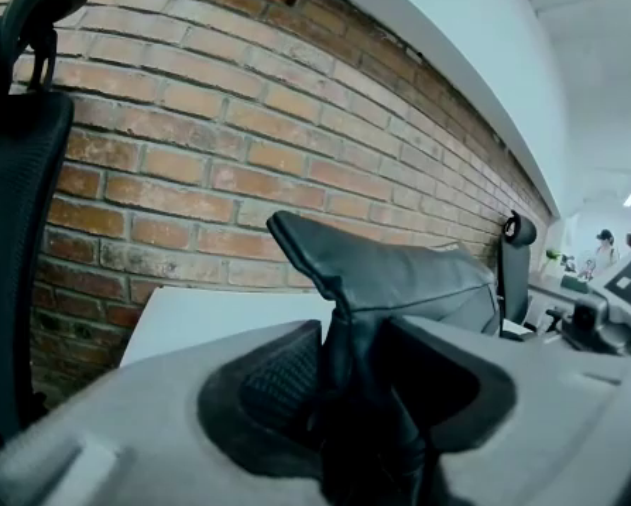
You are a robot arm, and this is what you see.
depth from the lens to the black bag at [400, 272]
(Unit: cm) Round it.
12 cm.
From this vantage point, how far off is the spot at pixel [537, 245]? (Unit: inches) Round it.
55 in.
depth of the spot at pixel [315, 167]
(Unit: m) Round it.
0.42 m.
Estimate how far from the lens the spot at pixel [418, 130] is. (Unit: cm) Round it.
49 cm.
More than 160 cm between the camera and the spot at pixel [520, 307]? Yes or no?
No.
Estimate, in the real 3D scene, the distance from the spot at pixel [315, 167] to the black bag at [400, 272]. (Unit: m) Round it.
0.36 m.
